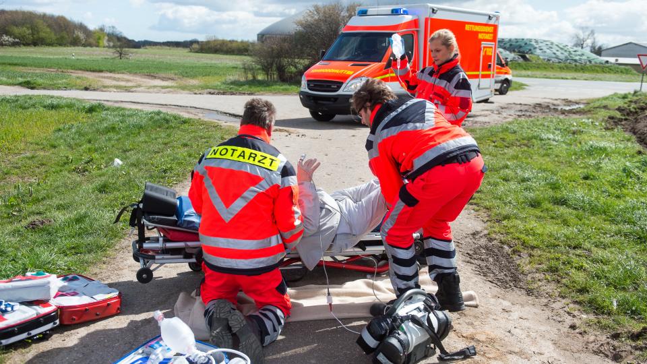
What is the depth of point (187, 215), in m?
4.68
